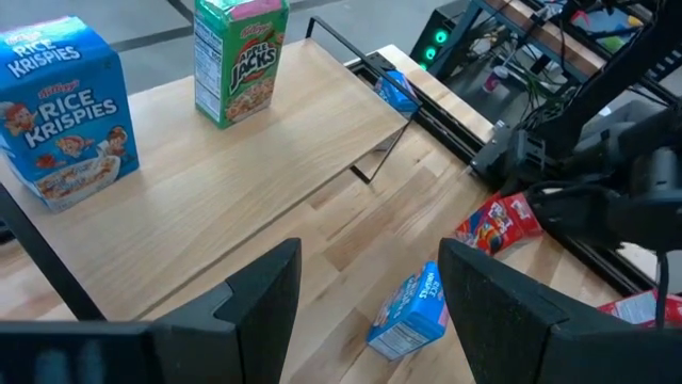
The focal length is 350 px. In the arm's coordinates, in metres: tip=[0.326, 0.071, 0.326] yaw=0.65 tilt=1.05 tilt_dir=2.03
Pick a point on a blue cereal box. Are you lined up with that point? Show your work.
Blue cereal box: at (67, 139)
Going straight down, the gripper lands at: (274, 375)
Offset right in the picture ≈ -0.167 m
Offset up in the picture ≈ 0.118 m
Picture right, in the arm's axes = (cos(yaw), sin(yaw)) = (cos(0.65), sin(0.65)) = (0.796, 0.605)
Picture up, in the arm's axes = (-sin(yaw), cos(yaw)) = (-0.605, 0.796)
Move = offset right * picture right + offset up * picture up = -0.167 * (0.796, 0.605) + 0.118 * (-0.605, 0.796) = (-0.204, -0.007) m
Target = tip + move = (0.326, 0.071) + (-0.204, -0.007) = (0.122, 0.064) m
Distance to move = sqrt((-0.204)^2 + (-0.007)^2) = 0.204 m
Lined up (within 0.02 m)? 0.204 >= 0.02, so no
